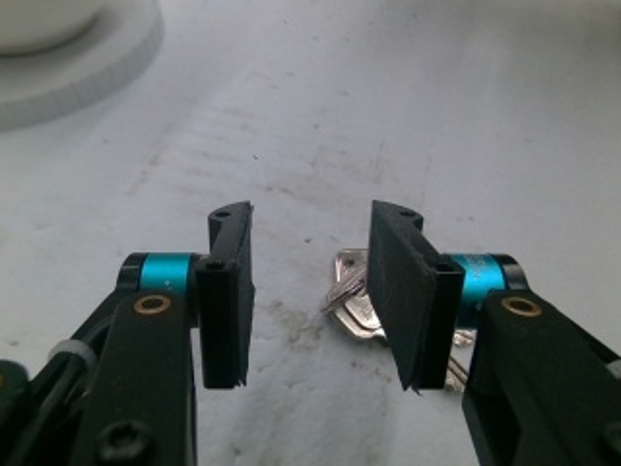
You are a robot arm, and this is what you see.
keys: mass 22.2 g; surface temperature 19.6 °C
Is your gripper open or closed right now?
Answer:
My gripper is open, with a clear gap between its two fingers.
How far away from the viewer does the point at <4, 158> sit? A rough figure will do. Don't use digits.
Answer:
Seven inches.
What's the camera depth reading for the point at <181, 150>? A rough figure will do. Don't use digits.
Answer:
Eight inches.
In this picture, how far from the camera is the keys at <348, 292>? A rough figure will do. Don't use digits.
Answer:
Six inches.
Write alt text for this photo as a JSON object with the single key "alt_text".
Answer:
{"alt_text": "A black robot gripper with blue metallic parts above a scuffed white surface, with a bunch of silver keys partly hidden behind its right finger."}
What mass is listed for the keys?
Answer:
The keys' mass is listed as 22.2 g.
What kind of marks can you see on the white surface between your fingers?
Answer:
Brownish smudges and specks
